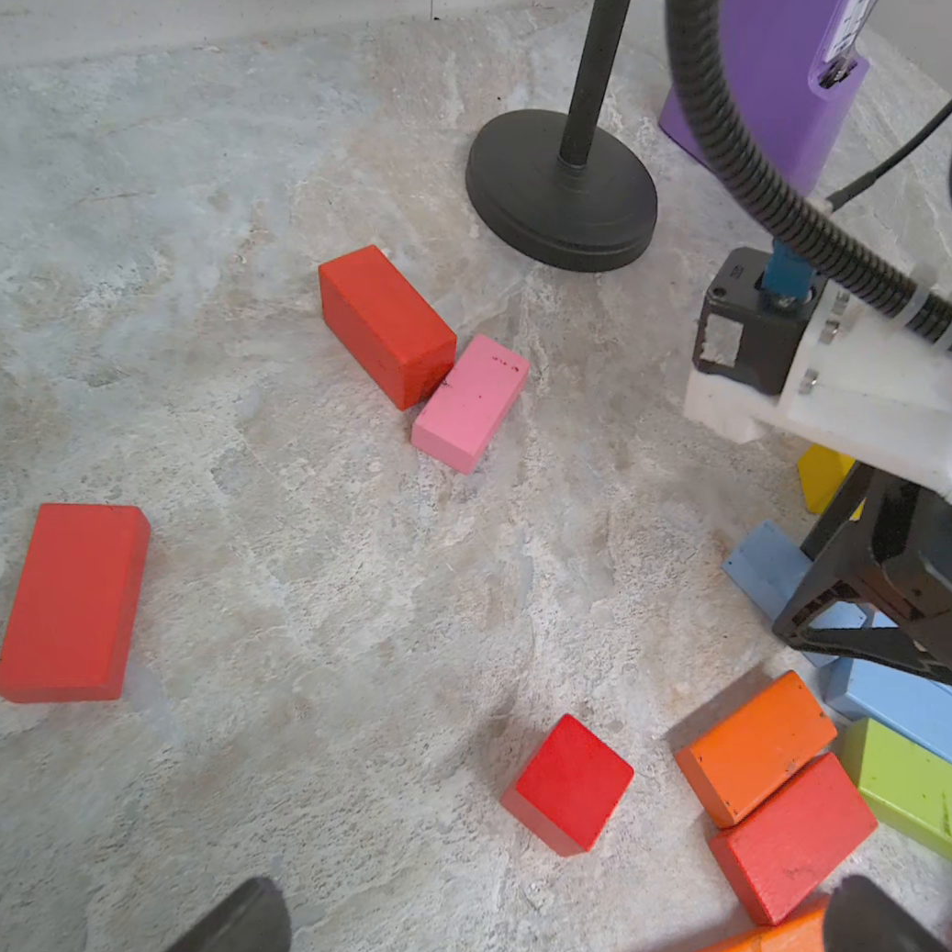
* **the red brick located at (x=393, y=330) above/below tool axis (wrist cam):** Up by 4.7 centimetres.
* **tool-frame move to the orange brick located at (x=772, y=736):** Right by 7.7 centimetres, then down by 7.5 centimetres, then forward by 11.0 centimetres.
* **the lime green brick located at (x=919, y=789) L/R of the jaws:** Right.
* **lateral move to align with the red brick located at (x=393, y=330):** Left by 6.8 centimetres.
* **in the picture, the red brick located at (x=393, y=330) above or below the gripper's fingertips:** Above.
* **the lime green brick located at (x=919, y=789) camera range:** 23.3 centimetres.
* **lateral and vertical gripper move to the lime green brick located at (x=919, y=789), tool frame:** Right by 13.5 centimetres, then down by 9.6 centimetres.
